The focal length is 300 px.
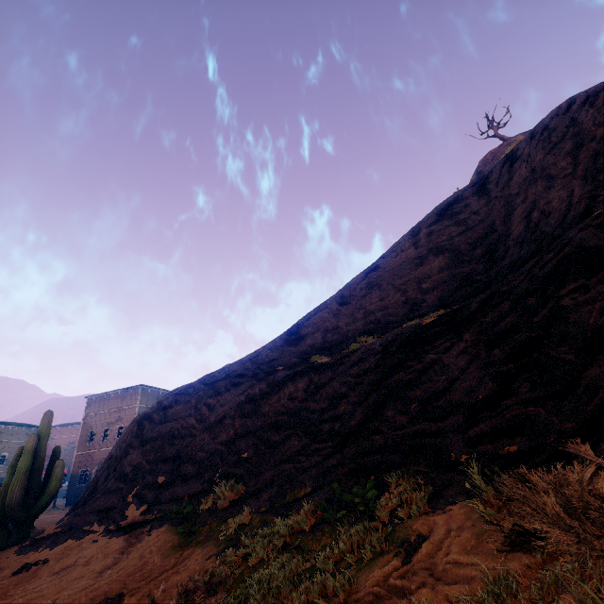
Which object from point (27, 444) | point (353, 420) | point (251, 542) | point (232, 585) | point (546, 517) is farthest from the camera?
point (27, 444)

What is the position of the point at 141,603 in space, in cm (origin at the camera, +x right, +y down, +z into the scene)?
(-227, 425, 425)

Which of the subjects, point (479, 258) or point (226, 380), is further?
point (226, 380)

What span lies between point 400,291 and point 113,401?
35.6m

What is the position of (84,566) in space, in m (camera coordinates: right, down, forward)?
(-4.39, 5.34, 6.09)

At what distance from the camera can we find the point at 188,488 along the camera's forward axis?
8.51 m

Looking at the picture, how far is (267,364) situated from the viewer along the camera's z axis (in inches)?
541

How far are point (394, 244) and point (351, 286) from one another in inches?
127

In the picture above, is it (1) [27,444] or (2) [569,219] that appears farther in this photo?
(1) [27,444]

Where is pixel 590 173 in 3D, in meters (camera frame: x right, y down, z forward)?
(7.17, -3.20, 7.51)

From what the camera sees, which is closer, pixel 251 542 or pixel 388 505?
pixel 388 505

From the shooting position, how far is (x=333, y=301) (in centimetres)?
1578

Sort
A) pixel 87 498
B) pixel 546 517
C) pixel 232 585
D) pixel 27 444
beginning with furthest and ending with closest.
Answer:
pixel 87 498
pixel 27 444
pixel 232 585
pixel 546 517

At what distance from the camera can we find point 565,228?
7.36 m

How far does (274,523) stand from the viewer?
5.20m

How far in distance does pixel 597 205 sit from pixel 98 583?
12358 mm

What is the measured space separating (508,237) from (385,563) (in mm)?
10703

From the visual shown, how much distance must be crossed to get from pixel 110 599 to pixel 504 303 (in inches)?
328

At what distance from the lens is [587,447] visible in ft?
7.34

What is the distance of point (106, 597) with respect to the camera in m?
4.48

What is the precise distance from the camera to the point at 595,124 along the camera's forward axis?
26.5 feet

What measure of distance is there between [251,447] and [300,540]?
4.93 meters

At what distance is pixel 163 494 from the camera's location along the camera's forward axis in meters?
8.67
